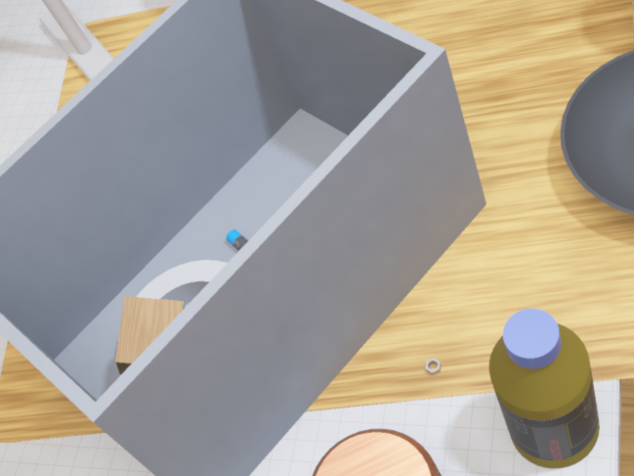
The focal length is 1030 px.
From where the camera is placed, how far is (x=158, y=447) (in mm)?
609

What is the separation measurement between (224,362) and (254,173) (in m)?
0.26

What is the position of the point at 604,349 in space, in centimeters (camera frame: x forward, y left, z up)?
(67.6, -18.9, -7.3)

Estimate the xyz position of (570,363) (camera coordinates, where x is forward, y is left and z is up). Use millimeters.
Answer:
(566, -139, -69)

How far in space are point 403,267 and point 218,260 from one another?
161mm

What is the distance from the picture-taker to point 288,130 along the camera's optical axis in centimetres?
85.5

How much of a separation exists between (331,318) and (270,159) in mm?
206

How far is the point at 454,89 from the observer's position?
2.155 feet

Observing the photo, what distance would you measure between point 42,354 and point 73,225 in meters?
0.17

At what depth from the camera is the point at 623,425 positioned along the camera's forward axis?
130.4 cm

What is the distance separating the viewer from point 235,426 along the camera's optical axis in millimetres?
659

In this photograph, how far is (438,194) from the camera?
70.4cm

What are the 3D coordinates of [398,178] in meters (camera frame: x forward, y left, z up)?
(0.658, -0.052, 0.038)

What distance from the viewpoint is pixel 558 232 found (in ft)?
2.41

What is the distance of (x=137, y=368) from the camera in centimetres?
56.5

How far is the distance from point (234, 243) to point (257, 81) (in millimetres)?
130

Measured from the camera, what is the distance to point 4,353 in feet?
2.68

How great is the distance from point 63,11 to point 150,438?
474mm
